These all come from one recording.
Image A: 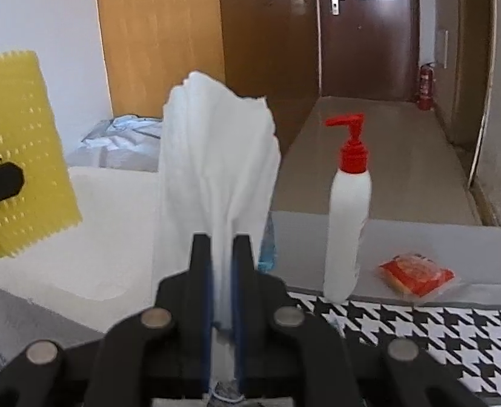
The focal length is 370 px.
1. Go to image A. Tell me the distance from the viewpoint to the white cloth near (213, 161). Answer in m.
Roughly 0.14m.
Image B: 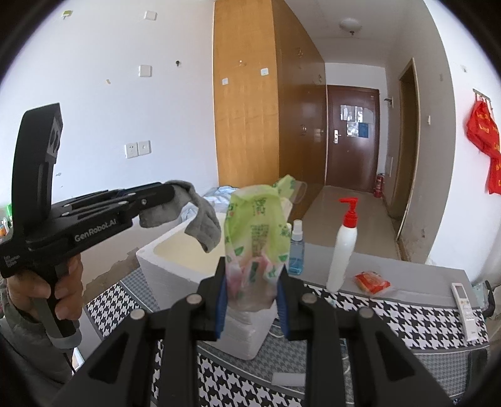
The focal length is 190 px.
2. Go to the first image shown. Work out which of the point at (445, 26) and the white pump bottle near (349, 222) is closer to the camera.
The white pump bottle near (349, 222).
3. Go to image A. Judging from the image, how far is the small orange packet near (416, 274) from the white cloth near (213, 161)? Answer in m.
Roughly 0.33m.
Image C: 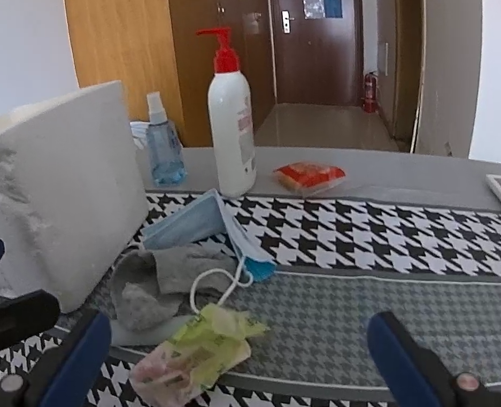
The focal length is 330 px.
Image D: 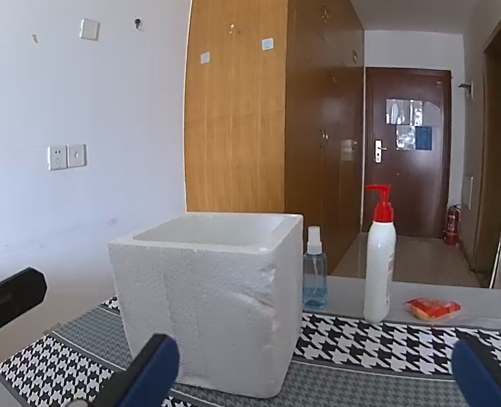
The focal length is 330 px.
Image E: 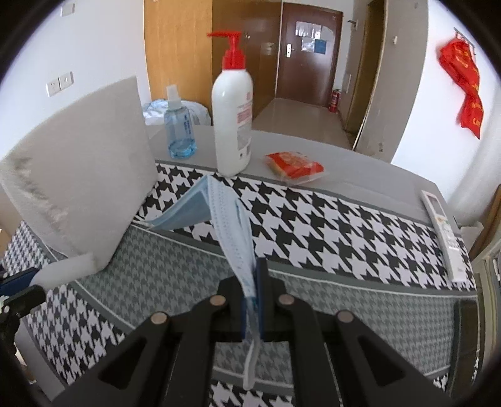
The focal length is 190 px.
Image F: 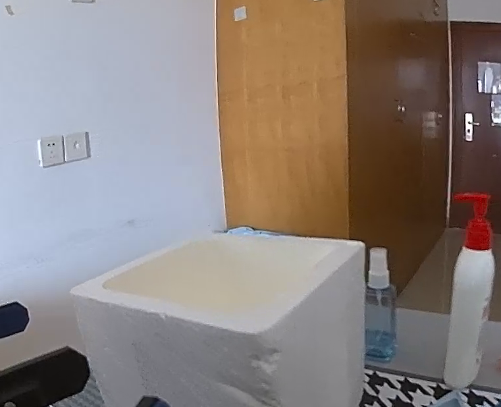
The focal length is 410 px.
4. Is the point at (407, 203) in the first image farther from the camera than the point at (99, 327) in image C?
Yes.
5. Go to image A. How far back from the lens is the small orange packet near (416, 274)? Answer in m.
Roughly 0.38m.
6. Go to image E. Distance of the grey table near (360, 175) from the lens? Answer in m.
Roughly 0.29m.
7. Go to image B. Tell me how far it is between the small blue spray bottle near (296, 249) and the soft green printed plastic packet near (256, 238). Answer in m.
Roughly 0.32m.
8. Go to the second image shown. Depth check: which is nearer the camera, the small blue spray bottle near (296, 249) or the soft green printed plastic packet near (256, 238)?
The soft green printed plastic packet.
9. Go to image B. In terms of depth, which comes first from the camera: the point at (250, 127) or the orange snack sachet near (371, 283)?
The orange snack sachet near (371, 283).
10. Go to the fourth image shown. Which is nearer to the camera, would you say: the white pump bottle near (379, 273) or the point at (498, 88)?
The white pump bottle near (379, 273).
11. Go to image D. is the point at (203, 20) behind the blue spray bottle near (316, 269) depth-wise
Yes.
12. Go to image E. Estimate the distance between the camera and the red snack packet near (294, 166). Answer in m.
Roughly 0.26m.
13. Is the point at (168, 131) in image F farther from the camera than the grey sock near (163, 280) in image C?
Yes.
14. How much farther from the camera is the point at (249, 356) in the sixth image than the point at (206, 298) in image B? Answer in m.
0.12m.
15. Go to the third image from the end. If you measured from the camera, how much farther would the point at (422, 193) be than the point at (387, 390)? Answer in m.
Roughly 3.19m.
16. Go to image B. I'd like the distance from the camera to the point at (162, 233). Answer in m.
Roughly 1.27m.
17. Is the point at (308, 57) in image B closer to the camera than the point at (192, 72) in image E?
No.
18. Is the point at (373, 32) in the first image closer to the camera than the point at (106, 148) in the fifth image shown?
No.
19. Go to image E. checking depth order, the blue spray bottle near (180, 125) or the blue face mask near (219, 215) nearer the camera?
The blue face mask.
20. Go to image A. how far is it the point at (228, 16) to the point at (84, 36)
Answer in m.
Roughly 0.62m.
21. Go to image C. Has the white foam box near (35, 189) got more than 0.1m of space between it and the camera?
Yes.
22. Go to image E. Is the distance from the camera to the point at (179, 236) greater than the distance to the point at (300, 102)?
No.
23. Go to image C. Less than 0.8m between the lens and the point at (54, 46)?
No.
